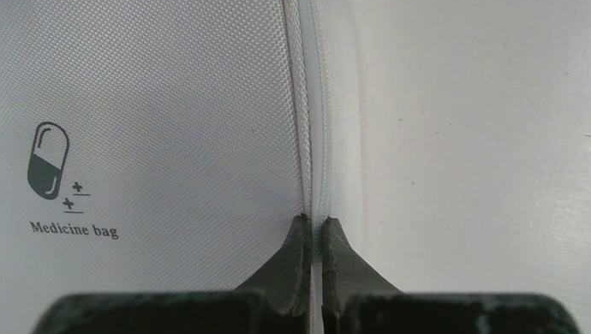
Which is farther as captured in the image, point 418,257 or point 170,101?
point 418,257

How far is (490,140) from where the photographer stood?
191mm

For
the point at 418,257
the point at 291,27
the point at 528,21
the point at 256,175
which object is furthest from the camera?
the point at 418,257

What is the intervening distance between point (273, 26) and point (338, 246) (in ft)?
0.250

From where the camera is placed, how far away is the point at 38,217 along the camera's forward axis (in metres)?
0.196

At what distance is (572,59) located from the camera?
0.171 meters

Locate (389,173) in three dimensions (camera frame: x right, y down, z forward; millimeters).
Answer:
(55, 4, 214)

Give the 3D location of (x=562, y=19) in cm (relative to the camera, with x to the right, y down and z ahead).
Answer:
(12.8, -7.1, 16.9)

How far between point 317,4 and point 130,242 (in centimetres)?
13.8

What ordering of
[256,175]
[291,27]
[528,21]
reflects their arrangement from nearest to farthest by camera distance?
[291,27]
[256,175]
[528,21]

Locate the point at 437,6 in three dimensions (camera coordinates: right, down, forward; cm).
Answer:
(7.3, -8.3, 18.8)

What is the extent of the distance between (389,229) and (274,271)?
0.146m

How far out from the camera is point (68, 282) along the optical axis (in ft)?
0.662

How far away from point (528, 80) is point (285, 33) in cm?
13.2

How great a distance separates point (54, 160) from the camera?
0.184 meters

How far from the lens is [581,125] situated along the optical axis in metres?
0.175

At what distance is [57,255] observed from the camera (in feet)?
0.652

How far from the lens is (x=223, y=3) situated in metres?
0.132

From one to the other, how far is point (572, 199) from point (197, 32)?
0.198m

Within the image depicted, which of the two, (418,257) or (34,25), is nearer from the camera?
(34,25)

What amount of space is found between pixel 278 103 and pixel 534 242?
0.164 m

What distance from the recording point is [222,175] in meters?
0.154

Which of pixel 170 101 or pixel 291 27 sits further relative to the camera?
pixel 170 101
